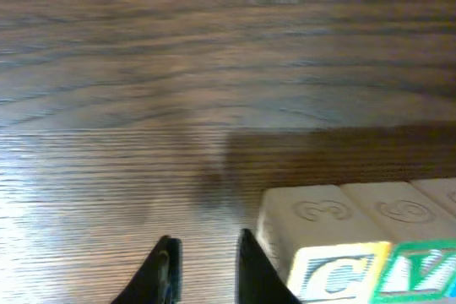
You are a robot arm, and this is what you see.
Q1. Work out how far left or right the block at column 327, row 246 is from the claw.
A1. Taken left-right from the claw, the block at column 327, row 246 is located 3.9 centimetres to the right.

